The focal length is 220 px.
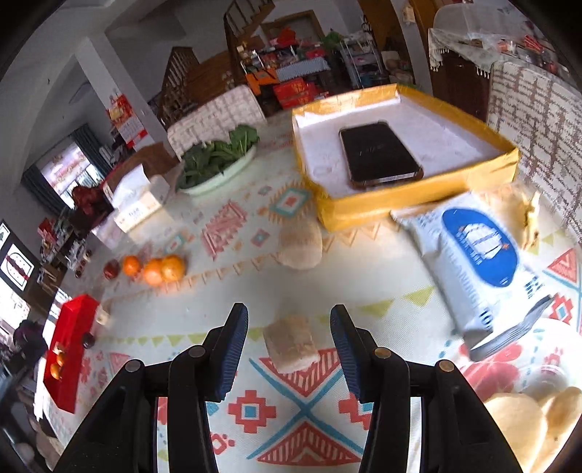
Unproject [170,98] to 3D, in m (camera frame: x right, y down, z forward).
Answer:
(-1.941, -2.533, 2.668)

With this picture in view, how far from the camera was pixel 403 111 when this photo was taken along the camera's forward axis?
11.98 inches

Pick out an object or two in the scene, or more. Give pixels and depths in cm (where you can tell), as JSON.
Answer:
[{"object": "yellow box", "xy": [411, 203], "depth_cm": 16.0}, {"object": "red tray", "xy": [69, 341]}, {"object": "beige block", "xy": [291, 343], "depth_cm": 12.1}, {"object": "black phone", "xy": [380, 154], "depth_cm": 22.4}, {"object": "loose oranges", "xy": [158, 270], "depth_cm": 23.9}, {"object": "white-and-blue packet", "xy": [473, 262], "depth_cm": 10.0}]

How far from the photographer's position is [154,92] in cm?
302.1

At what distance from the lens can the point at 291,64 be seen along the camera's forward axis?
1.949m

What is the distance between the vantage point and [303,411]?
114mm

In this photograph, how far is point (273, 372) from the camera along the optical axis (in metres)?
0.139

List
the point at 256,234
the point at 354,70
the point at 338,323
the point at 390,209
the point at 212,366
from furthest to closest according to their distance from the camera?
the point at 354,70, the point at 256,234, the point at 390,209, the point at 338,323, the point at 212,366

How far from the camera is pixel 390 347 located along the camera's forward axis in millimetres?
120

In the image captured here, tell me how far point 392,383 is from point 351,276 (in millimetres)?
110

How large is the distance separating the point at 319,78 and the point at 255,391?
11.923 ft

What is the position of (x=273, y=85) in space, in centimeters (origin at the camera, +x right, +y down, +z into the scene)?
(-15.8, -186.3, 200.2)

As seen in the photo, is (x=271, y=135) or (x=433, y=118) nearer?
(x=433, y=118)

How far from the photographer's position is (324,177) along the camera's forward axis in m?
0.252

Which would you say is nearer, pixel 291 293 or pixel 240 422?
pixel 240 422

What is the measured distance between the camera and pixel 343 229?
195mm

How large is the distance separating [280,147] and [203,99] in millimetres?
3834

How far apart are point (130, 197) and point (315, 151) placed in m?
0.424
